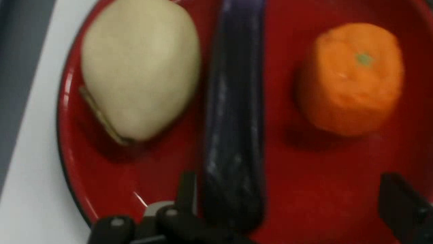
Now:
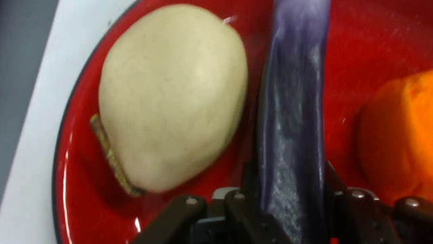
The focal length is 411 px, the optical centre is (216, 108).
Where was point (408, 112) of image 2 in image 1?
[321, 54]
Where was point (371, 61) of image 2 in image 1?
[312, 21]
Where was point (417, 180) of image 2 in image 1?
[325, 106]
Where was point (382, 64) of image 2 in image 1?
[321, 24]
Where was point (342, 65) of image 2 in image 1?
[289, 25]
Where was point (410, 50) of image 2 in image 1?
[344, 13]
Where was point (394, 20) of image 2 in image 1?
out of view
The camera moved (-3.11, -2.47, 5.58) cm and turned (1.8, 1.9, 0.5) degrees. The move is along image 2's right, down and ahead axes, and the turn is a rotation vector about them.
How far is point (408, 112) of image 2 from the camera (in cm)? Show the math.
Same point in image 1: (321, 54)
Lens distortion: small
With the camera's turn undone = (321, 54) rotated by (-1.8, -1.9, -0.5) degrees = (306, 67)
Shift in x = 306 - 408 = -102 px
Pixels from centre = 306 - 216 = 90 px
Depth = (focal length * move right - pixels from centre * move ahead) / shift = (411 * (-3.11) - 90 * 5.58) / (-102) = (-1278.21 - 502.2) / (-102) = -1780.41 / (-102) = 17.5 cm
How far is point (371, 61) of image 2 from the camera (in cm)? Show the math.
Same point in image 1: (312, 21)
Lens distortion: small
With the camera's turn undone = (312, 21) rotated by (-1.8, -1.9, -0.5) degrees = (296, 34)
Shift in x = 296 - 371 = -75 px
Pixels from centre = 296 - 216 = 80 px
Depth = (focal length * move right - pixels from centre * move ahead) / shift = (411 * (-3.11) - 80 * 5.58) / (-75) = (-1278.21 - 446.4) / (-75) = -1724.61 / (-75) = 23.0 cm
